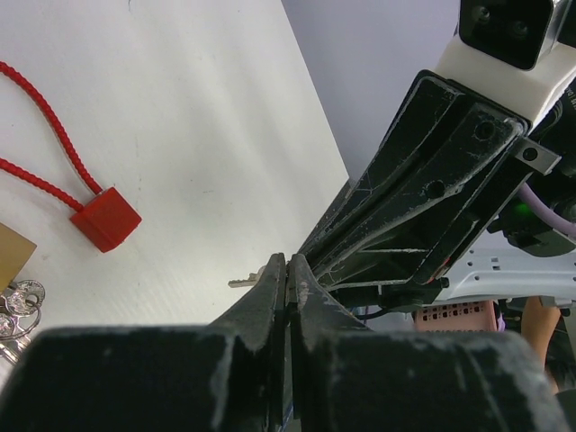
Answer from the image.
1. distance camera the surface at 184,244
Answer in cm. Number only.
30.0
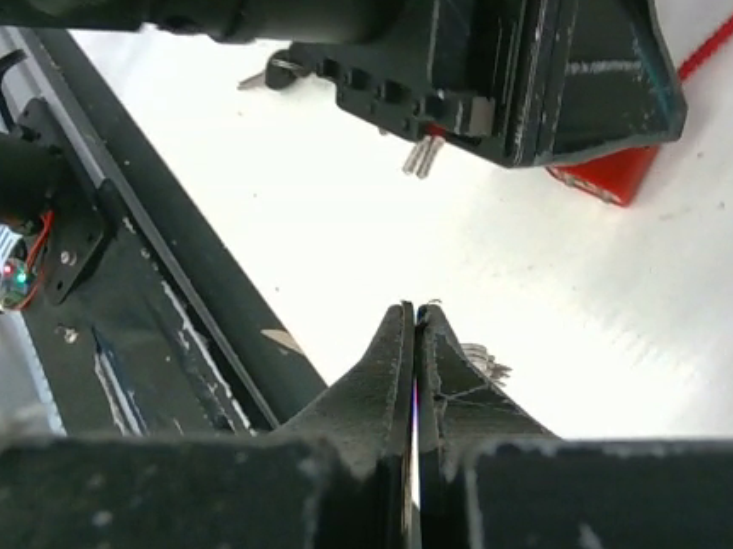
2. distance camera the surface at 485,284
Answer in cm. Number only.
26.9
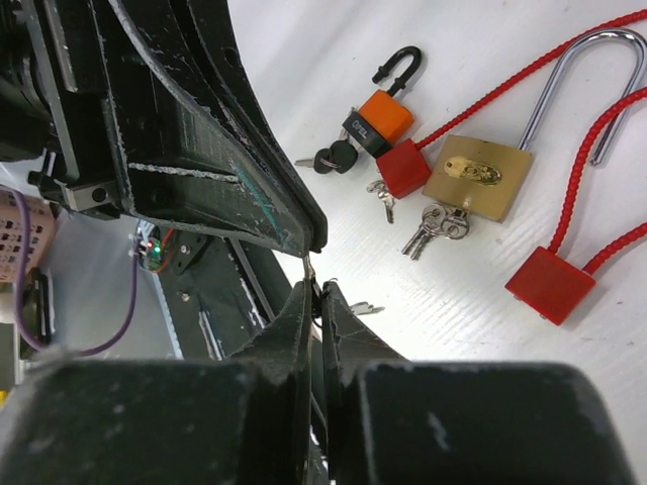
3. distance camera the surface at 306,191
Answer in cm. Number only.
14.2
